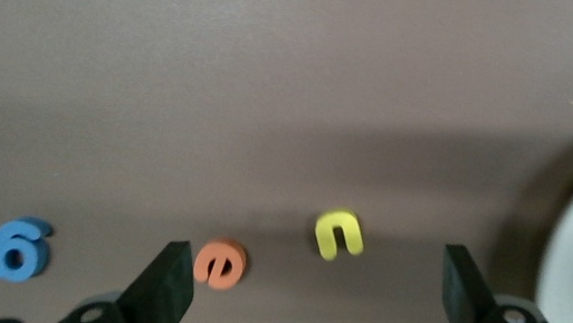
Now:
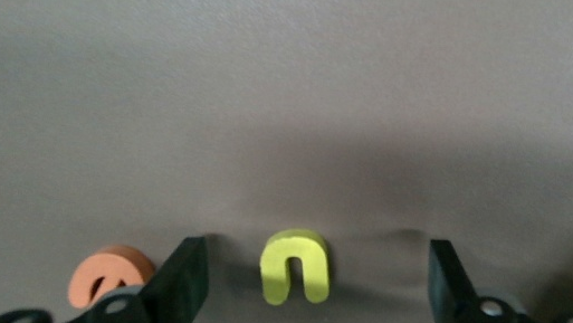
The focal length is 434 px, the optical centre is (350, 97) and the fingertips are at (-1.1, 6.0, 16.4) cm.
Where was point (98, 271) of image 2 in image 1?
[211, 255]
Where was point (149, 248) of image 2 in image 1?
[240, 236]
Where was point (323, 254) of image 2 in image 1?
[356, 222]
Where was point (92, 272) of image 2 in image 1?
[206, 256]
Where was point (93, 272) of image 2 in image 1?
[207, 256]
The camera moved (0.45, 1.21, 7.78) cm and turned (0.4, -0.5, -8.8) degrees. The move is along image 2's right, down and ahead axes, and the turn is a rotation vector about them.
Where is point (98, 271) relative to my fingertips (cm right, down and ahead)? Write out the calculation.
Match in image 1: (211, 255)
Lens distortion: small
Corrected for the turn = (211, 255) rotated by (-0.4, 0.5, 8.8) degrees = (192, 235)
Parallax in x = 192 - 98 = 94 px
Pixels from centre = 192 - 350 = -158 px
Depth = (focal length × move right - pixels from centre × move ahead) / parallax = (434 × 0.45 - (-158) × 7.78) / 94 = (195.3 - (-1229.24)) / 94 = 1424.54 / 94 = 15.2 cm
Right of the camera = (x - centre x) × depth / focal length = (98 - 350) × 15.2 / 434 = -8.8 cm
Down from the camera = (y - centre y) × depth / focal length = (271 - 97) × 15.2 / 434 = 6.1 cm
Offset = (right, down, depth) - fingertips = (-8.8, 6.1, 15.2) - (-1.1, 6.0, 16.4) = (-7.7, 0.1, -1.2) cm
Would closing now pinch that exact spot? no
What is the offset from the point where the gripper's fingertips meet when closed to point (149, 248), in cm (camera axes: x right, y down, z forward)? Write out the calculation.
Match in image 1: (240, 236)
Lens distortion: small
Corrected for the turn = (240, 236) rotated by (-0.4, 0.5, 8.8) degrees = (224, 221)
Parallax in x = 224 - 149 = 75 px
Pixels from centre = 224 - 350 = -126 px
Depth = (focal length × move right - pixels from centre × move ahead) / parallax = (434 × 0.45 - (-126) × 7.78) / 75 = (195.3 - (-980.28)) / 75 = 1175.58 / 75 = 15.7 cm
Right of the camera = (x - centre x) × depth / focal length = (149 - 350) × 15.7 / 434 = -7.3 cm
Down from the camera = (y - centre y) × depth / focal length = (248 - 97) × 15.7 / 434 = 5.5 cm
Offset = (right, down, depth) - fingertips = (-7.3, 5.5, 15.7) - (-1.1, 6.0, 16.4) = (-6.2, -0.5, -0.7) cm
Would closing now pinch that exact spot? no
